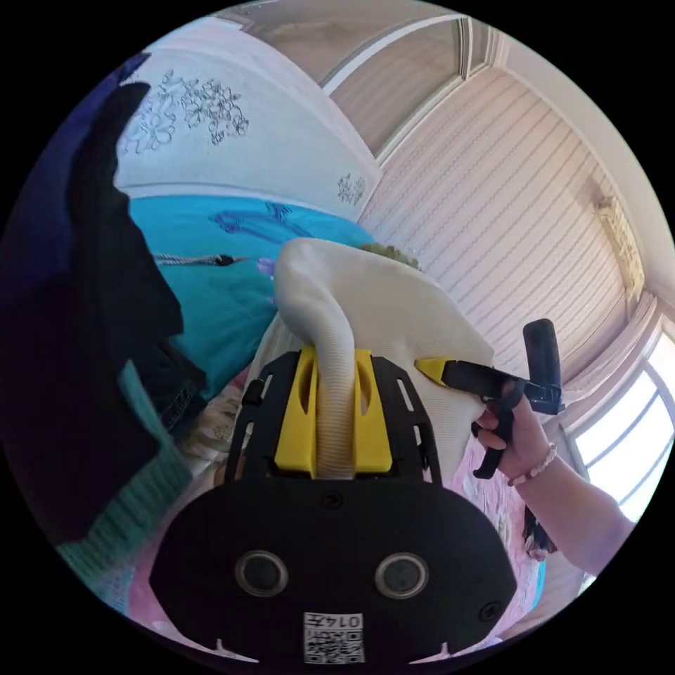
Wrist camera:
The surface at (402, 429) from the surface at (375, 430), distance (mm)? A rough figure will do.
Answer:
11
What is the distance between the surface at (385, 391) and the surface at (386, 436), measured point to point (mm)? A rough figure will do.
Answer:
23
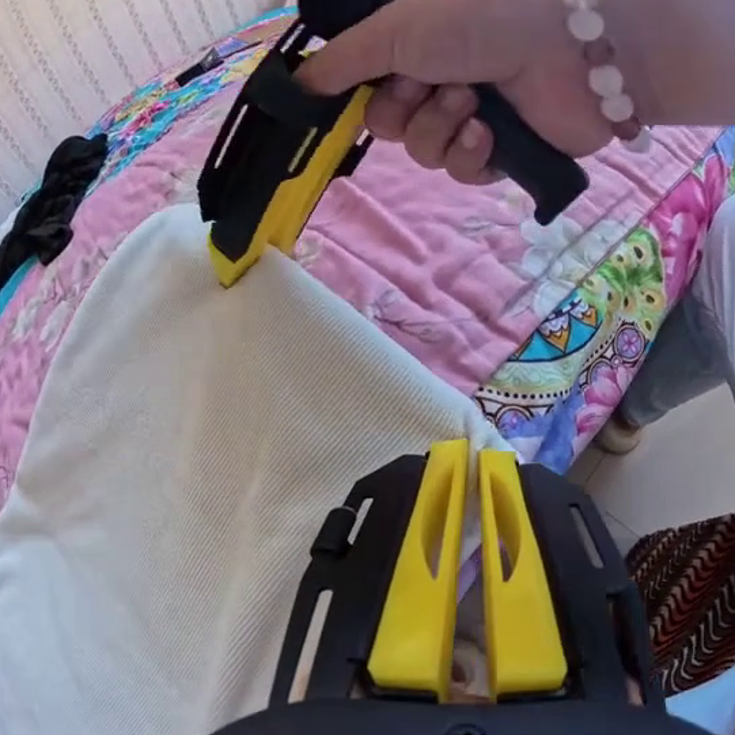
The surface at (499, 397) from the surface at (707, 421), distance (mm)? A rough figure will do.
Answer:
749
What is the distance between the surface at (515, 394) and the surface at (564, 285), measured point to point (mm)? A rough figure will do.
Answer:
93
